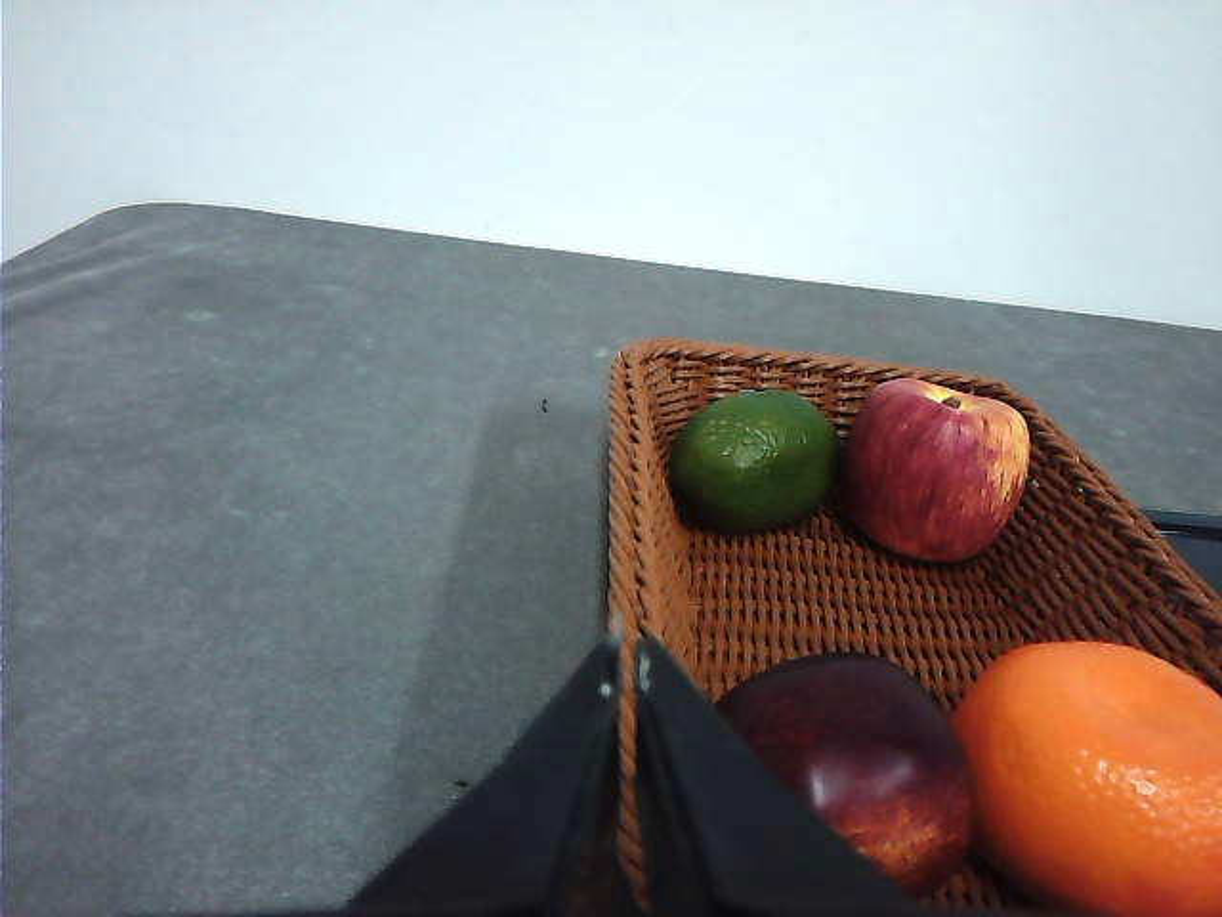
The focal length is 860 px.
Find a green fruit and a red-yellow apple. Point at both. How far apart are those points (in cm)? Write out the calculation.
Green fruit: pixel (753, 459), depth ~ 34.1 cm
Red-yellow apple: pixel (936, 457), depth ~ 33.5 cm
Gap across the image ~ 7.0 cm
Depth gap = 34.1 - 33.5 = 0.6 cm
Total distance = sqrt(gap across the image**2 + depth gap**2) = sqrt(7.0**2 + 0.6**2) = 7.0 cm
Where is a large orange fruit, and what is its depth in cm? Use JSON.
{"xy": [1093, 740], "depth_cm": 21.4}
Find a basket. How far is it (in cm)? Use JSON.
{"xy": [1079, 568], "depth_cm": 32.8}
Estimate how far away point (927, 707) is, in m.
0.217
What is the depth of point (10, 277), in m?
0.537
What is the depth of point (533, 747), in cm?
9.4
